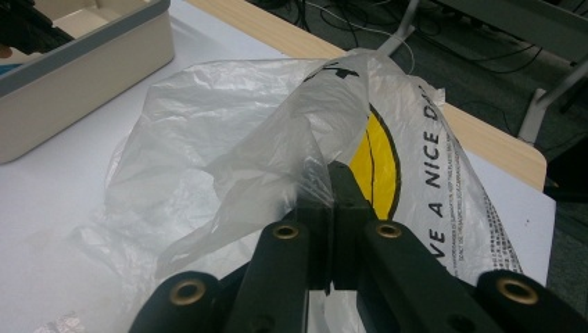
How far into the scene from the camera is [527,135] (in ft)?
4.36

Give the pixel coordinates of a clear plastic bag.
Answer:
(229,125)

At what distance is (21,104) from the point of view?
0.27 metres

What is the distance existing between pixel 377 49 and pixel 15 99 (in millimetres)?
1531

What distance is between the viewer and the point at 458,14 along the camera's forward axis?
1.77 meters

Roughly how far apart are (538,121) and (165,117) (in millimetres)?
1661

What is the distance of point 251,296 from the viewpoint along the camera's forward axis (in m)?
0.05

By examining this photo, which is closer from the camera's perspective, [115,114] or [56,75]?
[56,75]

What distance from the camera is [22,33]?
0.30 m

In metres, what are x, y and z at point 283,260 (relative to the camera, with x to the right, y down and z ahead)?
(-0.002, 0.020, 0.063)

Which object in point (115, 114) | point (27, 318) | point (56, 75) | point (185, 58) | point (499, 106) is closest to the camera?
point (27, 318)

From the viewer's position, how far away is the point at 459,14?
1.76m

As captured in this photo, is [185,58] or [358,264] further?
[185,58]

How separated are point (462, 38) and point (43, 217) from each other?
79.57 inches

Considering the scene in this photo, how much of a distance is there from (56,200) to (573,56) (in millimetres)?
1832

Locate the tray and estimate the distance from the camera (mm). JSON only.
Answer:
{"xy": [83, 47], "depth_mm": 287}

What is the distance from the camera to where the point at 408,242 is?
0.07 m

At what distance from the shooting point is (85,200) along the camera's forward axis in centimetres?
28.9

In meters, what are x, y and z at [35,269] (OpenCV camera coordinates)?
(-0.218, 0.088, 0.252)
